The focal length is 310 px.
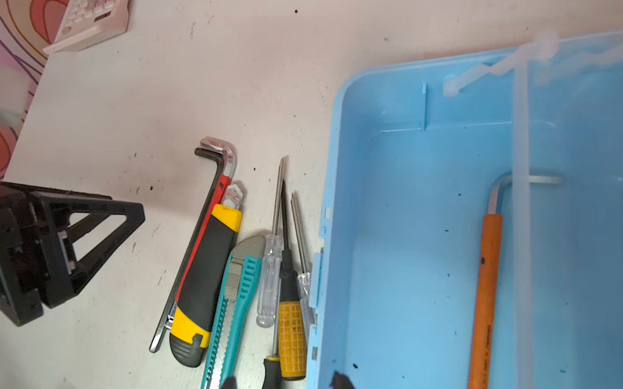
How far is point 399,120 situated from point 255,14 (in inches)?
8.64

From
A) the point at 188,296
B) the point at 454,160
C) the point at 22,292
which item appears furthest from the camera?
the point at 188,296

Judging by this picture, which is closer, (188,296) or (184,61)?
(188,296)

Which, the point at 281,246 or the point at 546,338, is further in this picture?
the point at 281,246

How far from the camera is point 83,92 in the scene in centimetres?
43.6

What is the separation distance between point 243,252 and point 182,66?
0.247 m

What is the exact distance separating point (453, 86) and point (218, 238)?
219mm

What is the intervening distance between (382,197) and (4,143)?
63.4 centimetres

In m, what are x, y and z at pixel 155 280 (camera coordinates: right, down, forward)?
(-0.169, 0.088, 0.314)

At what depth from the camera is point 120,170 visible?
37.2 cm

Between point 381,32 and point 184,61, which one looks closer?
point 381,32

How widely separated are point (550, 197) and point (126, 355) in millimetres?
397

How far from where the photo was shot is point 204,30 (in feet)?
1.262

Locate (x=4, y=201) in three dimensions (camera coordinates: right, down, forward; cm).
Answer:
(-17.9, 0.3, 16.3)

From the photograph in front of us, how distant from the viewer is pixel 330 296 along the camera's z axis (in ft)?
0.638

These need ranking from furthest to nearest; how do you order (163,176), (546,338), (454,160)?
(163,176)
(454,160)
(546,338)

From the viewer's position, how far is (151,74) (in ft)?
1.304

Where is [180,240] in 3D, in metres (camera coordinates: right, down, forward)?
(-0.142, 0.047, 0.317)

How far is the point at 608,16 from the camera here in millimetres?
252

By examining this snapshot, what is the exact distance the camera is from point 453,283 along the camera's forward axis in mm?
230

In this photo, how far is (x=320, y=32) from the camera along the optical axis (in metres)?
0.328

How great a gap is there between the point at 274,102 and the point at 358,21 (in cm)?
10.9

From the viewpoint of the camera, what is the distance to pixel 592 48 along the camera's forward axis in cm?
17.0
